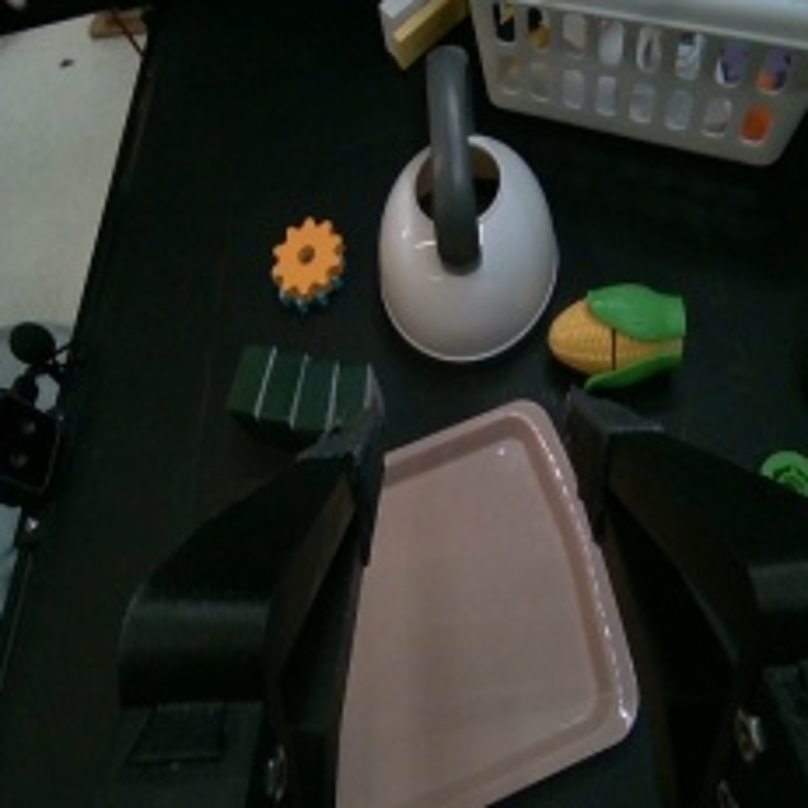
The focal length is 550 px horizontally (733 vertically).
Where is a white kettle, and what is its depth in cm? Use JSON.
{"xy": [466, 243], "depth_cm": 31.0}
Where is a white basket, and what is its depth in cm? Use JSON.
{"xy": [725, 68], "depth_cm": 36.9}
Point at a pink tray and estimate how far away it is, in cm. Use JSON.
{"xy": [491, 659], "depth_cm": 29.5}
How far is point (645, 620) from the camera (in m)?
0.109
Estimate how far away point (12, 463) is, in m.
0.342
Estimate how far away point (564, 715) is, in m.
0.280
